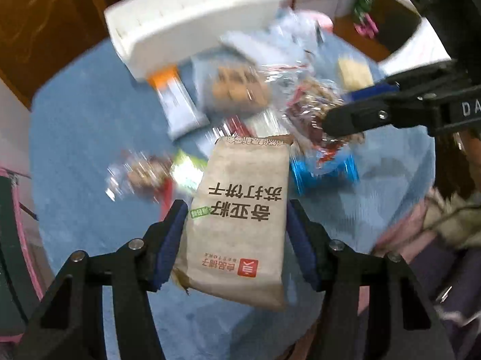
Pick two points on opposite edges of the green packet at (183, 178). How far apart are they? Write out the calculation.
True size ≈ 4.2 cm
Edges: (178, 190), (193, 156)
Size in the image = √((193 − 178)² + (190 − 156)²) = 37 px
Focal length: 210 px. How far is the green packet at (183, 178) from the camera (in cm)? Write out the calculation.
Distance from the camera = focal length × true size / size in the image = 210 × 4.2 / 37 = 23.8 cm
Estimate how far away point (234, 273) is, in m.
0.098
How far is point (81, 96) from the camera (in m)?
0.320
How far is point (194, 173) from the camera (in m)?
0.225
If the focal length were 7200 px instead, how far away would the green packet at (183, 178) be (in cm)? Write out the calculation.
Distance from the camera = focal length × true size / size in the image = 7200 × 4.2 / 37 = 817.3 cm
